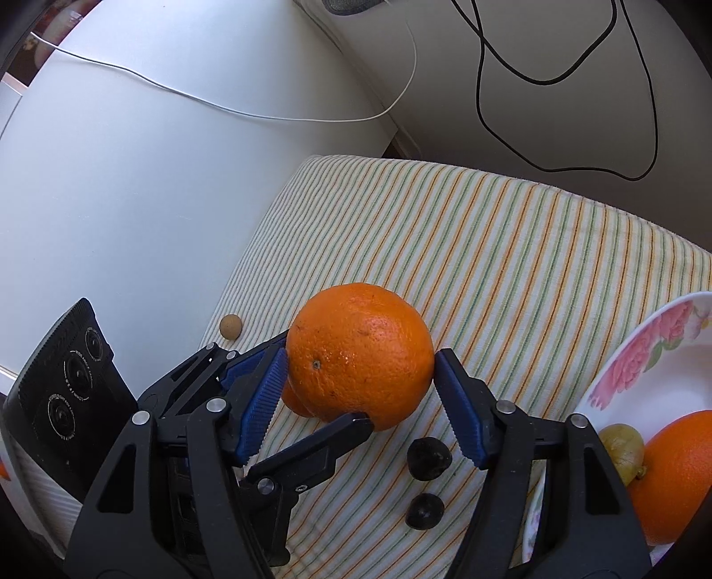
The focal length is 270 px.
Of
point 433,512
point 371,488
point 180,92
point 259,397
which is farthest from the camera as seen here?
point 180,92

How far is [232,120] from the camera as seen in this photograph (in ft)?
0.81

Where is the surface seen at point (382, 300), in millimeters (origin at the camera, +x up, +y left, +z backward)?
(-8, -10, -109)

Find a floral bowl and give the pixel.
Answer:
(645, 356)

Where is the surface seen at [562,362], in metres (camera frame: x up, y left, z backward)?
(-0.041, -0.103, -0.106)

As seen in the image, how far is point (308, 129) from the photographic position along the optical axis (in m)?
0.32

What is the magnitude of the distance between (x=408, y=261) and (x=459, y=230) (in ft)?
0.13

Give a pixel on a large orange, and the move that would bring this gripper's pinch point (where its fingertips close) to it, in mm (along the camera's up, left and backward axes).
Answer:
(361,352), offset (11, 0, 33)

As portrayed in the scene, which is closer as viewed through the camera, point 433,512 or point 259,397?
point 259,397

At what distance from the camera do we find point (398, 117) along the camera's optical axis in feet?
1.27

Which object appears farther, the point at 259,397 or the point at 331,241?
the point at 331,241

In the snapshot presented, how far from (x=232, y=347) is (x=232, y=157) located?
20.9 cm

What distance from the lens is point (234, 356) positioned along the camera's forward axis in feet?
0.43

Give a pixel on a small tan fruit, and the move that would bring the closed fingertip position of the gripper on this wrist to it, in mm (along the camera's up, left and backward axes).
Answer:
(230, 326), offset (-9, 130, -126)

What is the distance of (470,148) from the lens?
0.37 meters

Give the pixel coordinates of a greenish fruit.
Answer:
[623,450]

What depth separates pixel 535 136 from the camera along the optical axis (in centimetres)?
26.5

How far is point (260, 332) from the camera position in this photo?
243 mm

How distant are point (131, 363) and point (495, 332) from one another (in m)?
0.37

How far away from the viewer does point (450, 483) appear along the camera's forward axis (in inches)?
4.43

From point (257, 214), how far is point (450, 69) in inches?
11.85
